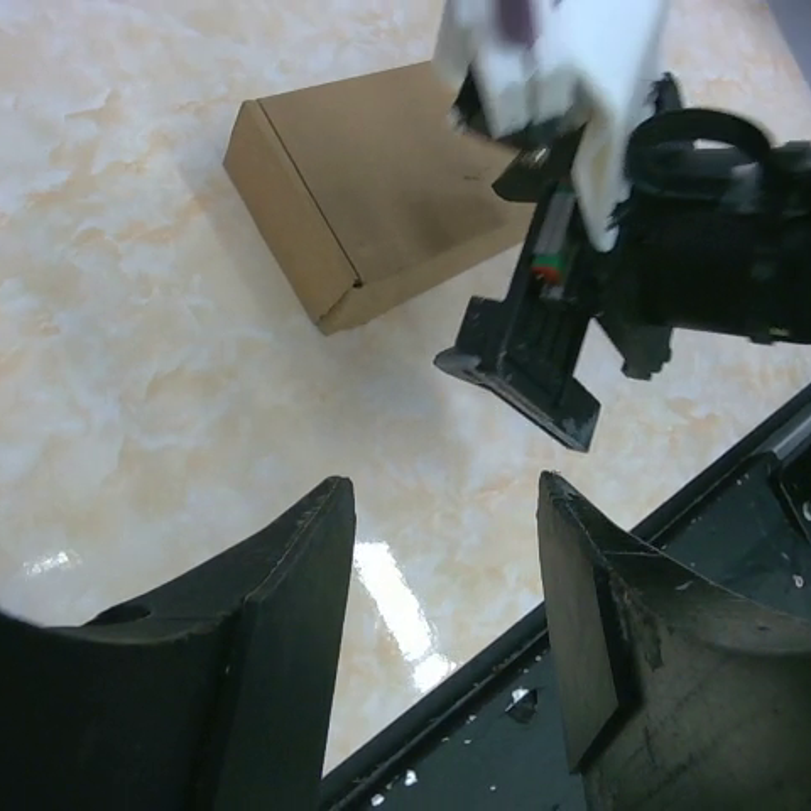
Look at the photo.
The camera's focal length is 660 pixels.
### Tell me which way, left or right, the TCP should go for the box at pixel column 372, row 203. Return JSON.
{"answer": "left"}

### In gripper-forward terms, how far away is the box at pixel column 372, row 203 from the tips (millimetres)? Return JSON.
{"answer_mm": 178}

